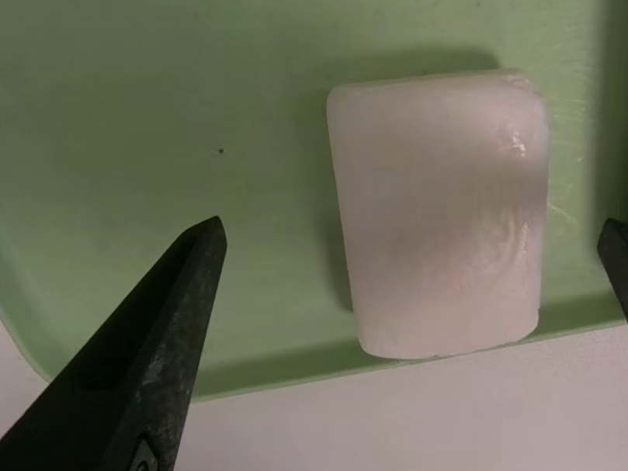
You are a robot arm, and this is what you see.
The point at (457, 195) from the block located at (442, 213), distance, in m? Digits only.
0.007

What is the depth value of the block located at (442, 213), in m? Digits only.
0.139

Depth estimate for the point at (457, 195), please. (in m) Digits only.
0.136

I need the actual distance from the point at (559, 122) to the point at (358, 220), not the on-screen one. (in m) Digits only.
0.073

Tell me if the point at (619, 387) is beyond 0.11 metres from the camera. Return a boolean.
True

